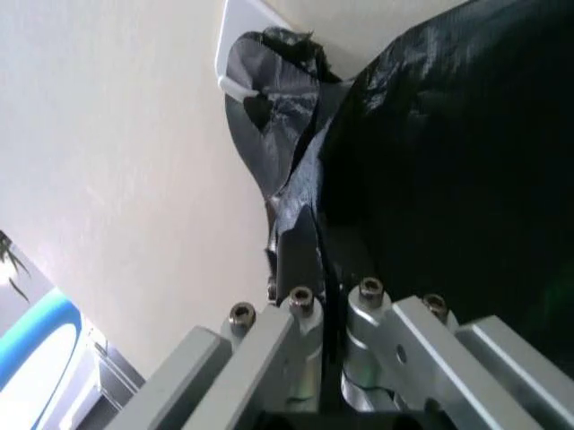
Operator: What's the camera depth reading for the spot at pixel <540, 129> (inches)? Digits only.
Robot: 4.8
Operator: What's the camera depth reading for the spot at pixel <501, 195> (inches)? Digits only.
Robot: 5.5
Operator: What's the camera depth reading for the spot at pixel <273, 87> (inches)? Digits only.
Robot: 5.8
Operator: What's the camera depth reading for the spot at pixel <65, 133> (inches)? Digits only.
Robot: 13.4
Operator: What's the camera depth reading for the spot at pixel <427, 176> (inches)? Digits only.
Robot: 5.7
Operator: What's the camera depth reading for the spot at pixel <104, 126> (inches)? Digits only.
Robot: 11.7
